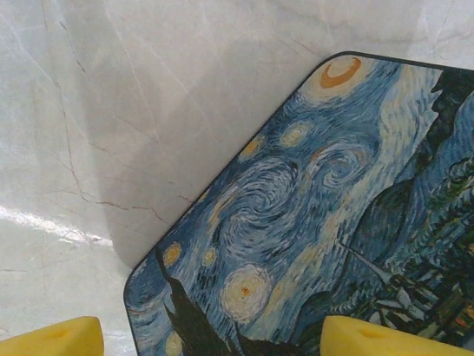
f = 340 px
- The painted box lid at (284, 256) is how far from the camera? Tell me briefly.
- Close to 12.5 centimetres.
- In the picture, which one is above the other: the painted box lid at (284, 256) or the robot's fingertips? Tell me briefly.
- The painted box lid at (284, 256) appears above the robot's fingertips in the picture.
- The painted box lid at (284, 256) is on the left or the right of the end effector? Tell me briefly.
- I'd say right.
